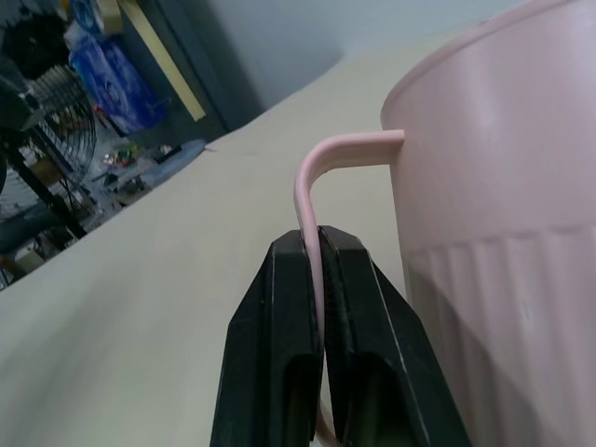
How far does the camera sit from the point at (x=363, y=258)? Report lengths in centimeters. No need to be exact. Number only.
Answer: 7
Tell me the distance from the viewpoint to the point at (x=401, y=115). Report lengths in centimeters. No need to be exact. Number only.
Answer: 9
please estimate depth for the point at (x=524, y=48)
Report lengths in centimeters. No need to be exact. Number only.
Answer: 7
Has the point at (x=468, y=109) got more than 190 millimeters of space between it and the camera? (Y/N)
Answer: N
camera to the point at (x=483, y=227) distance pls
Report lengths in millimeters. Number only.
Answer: 74
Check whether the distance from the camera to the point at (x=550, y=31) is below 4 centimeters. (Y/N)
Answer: N
